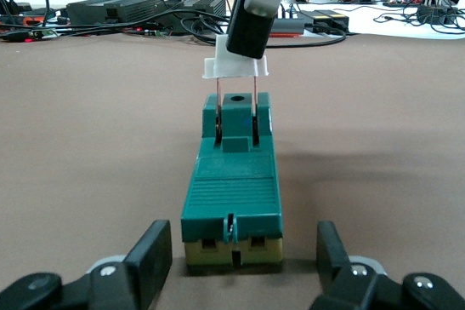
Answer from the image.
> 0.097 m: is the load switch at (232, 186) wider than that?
No.
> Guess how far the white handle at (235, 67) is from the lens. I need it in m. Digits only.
0.199
